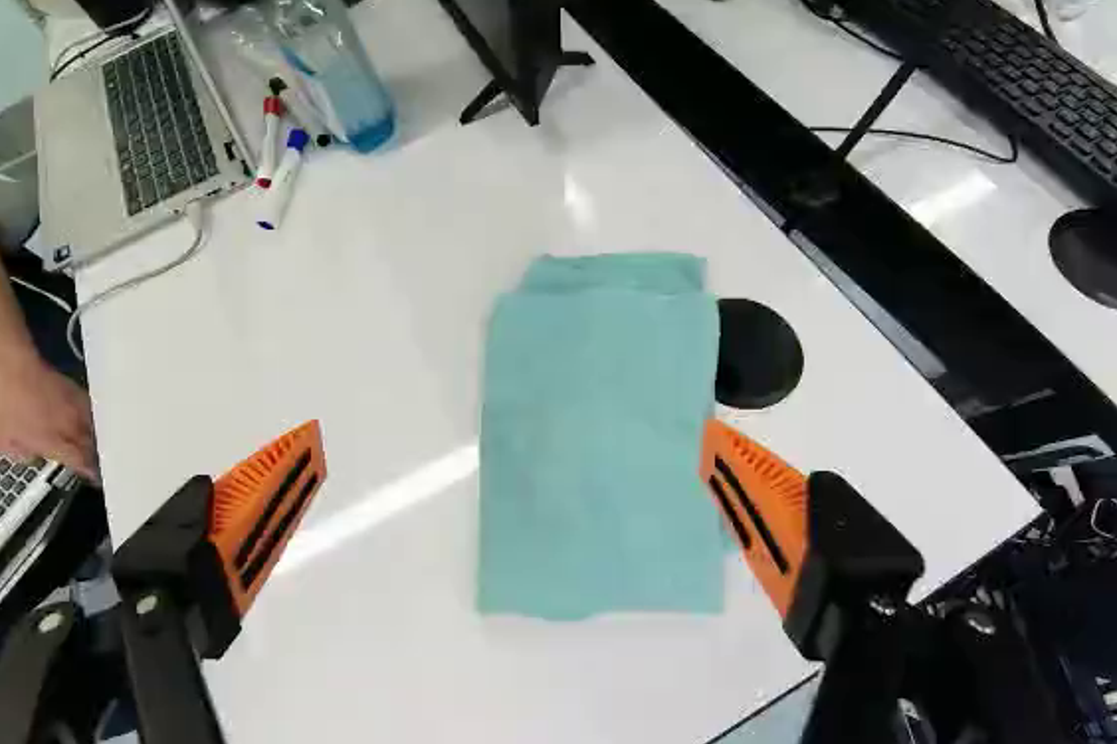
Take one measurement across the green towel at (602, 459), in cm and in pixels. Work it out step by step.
True size ~ 25.8 cm
Endpoints: (602, 258), (602, 612)
Size in pixels = 612 - 258 = 354 px
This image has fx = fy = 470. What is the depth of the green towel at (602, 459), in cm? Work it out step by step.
Depth = focal length * true size / size in pixels = 470 * 25.8 / 354 = 34.3 cm
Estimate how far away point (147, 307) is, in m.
0.445
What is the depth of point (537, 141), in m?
0.466
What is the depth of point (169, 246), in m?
0.471
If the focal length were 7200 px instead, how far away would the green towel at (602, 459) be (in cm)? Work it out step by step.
Depth = focal length * true size / size in pixels = 7200 * 25.8 / 354 = 524.7 cm
